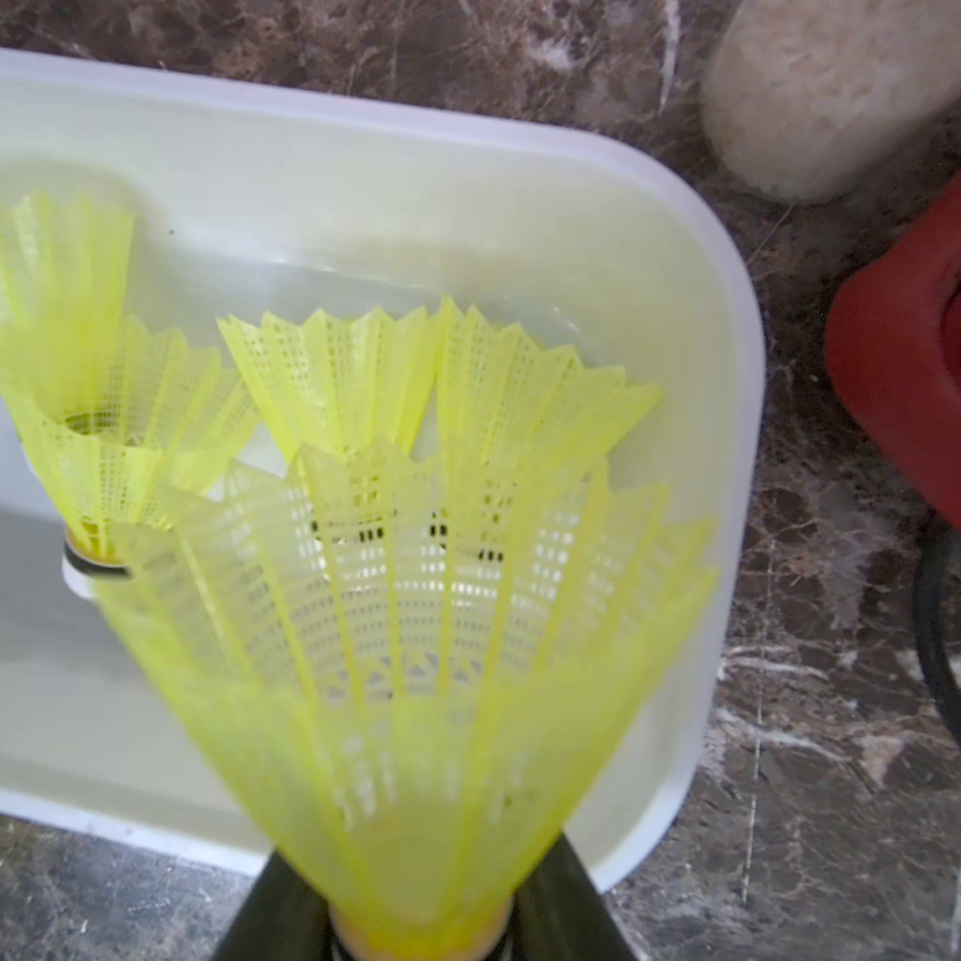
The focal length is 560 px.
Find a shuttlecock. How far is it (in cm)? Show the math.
Position in the image: (338, 379)
Edge pixels: (250, 387), (434, 377)
Size in the image = √((434 - 250)² + (387 - 377)²) = 184 px
Physical size ≈ 4.9 cm
Distance = focal length · physical size / size in the image = 560 · 4.9 / 184 = 14.9 cm
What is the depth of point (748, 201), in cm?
18.2
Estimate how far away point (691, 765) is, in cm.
12.0
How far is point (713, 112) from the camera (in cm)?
17.4
